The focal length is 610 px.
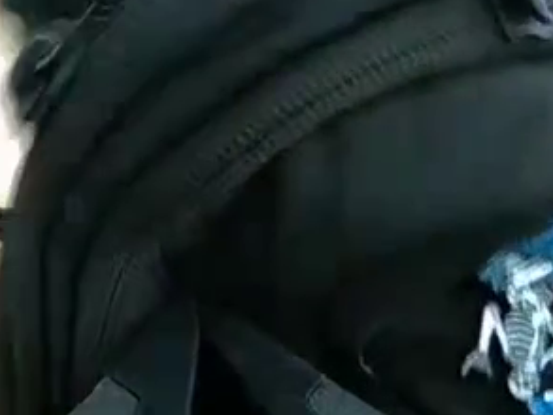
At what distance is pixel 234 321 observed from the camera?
0.096 metres

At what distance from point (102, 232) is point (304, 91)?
0.135 ft

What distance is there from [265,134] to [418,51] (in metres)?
0.028

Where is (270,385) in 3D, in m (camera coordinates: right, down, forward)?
(-0.001, 0.021, 0.074)

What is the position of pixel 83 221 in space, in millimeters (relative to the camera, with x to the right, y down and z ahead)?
(-34, 2, 104)

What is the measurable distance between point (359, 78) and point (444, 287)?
1.56 inches

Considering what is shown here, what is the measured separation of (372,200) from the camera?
0.352 feet

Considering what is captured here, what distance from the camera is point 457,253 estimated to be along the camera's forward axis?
113 mm

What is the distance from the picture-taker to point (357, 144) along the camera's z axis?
106 mm

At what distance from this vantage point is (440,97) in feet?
0.356

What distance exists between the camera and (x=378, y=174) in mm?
107

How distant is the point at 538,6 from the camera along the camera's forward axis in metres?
0.111

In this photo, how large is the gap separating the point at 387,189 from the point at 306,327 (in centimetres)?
2.7

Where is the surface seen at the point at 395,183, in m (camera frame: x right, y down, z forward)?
(0.019, -0.004, 0.108)

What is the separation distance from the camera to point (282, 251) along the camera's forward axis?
0.106 m

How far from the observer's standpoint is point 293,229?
105 millimetres

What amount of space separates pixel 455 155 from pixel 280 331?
41 mm
